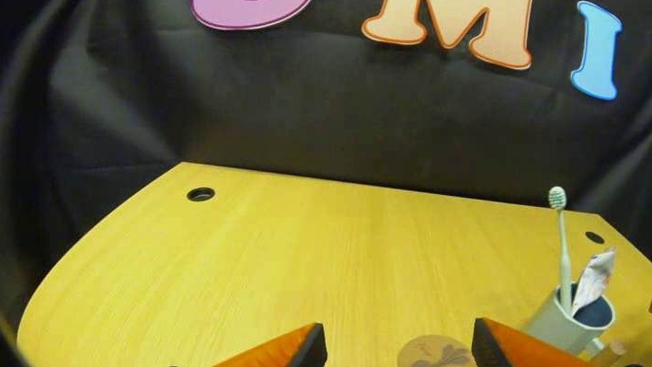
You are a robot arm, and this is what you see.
Between the round brown coaster located at (437, 363) and the smooth pale-green cup located at (564, 324), which is at greater depth?
=> round brown coaster
Is the crinkled whitish toothpaste tube located at (594, 279) nearer to the camera than the yellow wood-grain table located at (256, 279), or the other way round?
=> crinkled whitish toothpaste tube
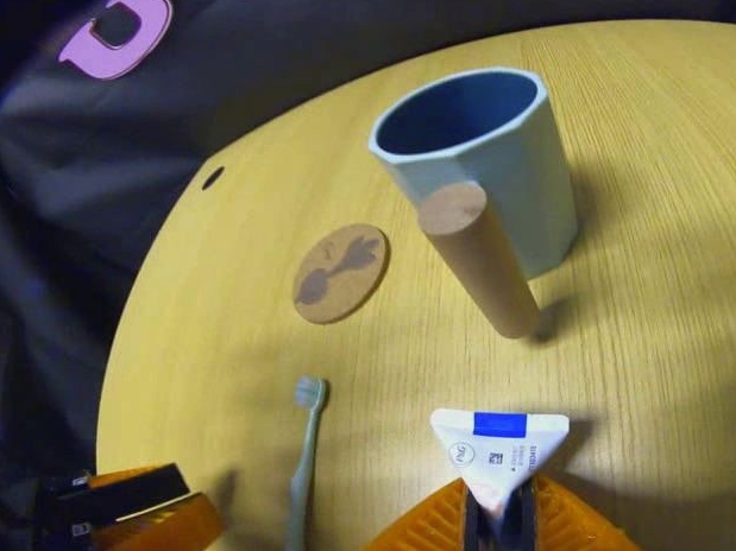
Between the pale green cup located at (478, 166) and the round cork coaster located at (340, 272), which is at greater depth?
=> round cork coaster
Is the white toothpaste tube located at (498, 447) nearer to the camera than the surface at (637, 109), or the other way round?
=> white toothpaste tube located at (498, 447)
